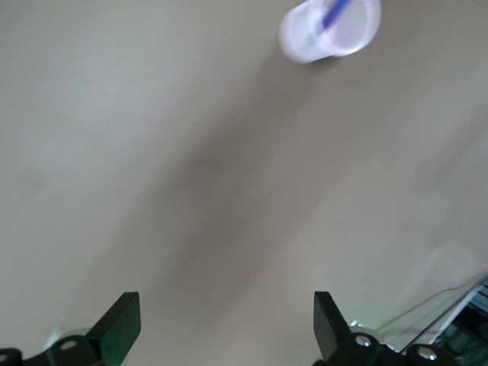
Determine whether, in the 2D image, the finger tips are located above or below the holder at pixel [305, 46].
below
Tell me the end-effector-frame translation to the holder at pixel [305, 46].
9.3 centimetres to the right, 23.6 centimetres up, 27.0 centimetres forward
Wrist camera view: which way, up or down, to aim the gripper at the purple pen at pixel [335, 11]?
up
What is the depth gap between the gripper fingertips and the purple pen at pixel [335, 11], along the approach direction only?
22.9 centimetres
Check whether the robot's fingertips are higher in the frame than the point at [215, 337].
yes
